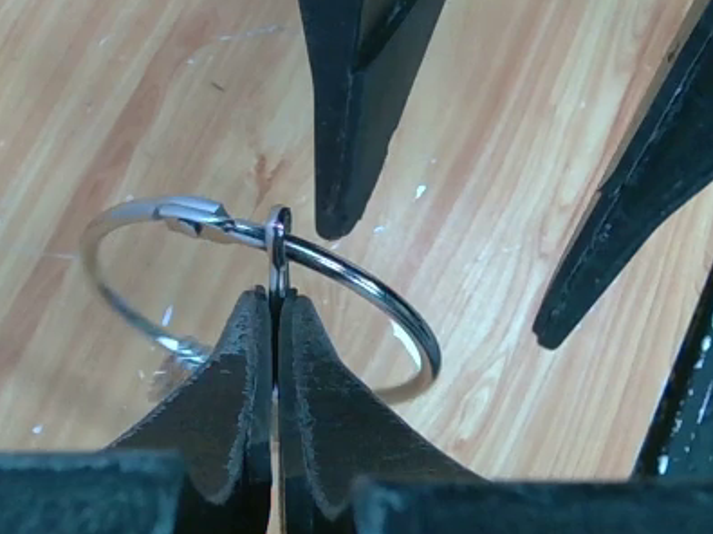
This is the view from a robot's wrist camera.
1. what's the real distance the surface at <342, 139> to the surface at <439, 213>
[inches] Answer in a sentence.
The Euclidean distance from the surface at <342, 139> to the surface at <439, 213> measures 8.6 inches.
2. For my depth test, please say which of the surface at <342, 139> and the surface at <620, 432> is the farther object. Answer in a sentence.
Of the two, the surface at <342, 139> and the surface at <620, 432>, the farther is the surface at <620, 432>.
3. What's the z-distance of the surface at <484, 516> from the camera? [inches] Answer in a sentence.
The surface at <484, 516> appears at a camera distance of 1.4 inches.
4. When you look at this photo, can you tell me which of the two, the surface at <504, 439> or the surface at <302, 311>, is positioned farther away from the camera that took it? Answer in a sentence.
Looking at the surface at <504, 439> and the surface at <302, 311>, the one further back is the surface at <504, 439>.
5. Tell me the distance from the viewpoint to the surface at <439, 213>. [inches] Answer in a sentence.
Along the camera's viewing axis, the surface at <439, 213> is 14.1 inches out.
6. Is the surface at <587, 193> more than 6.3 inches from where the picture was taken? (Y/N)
Y
